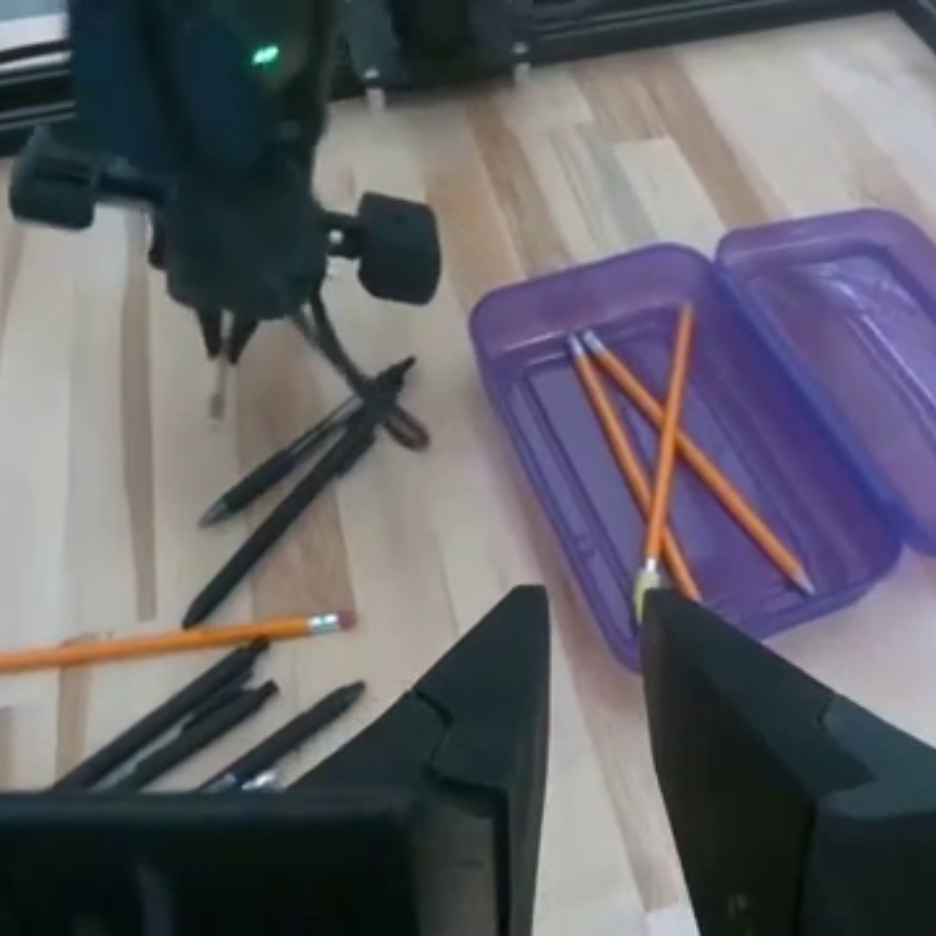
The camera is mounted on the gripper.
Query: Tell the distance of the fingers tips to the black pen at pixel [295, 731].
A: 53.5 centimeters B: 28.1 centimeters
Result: B
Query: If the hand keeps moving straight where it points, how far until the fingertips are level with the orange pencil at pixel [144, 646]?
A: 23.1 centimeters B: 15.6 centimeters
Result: A
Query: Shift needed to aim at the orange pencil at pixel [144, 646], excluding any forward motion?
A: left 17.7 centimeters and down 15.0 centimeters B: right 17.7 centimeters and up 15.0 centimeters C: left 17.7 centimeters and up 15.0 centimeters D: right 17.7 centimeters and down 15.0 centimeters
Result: A
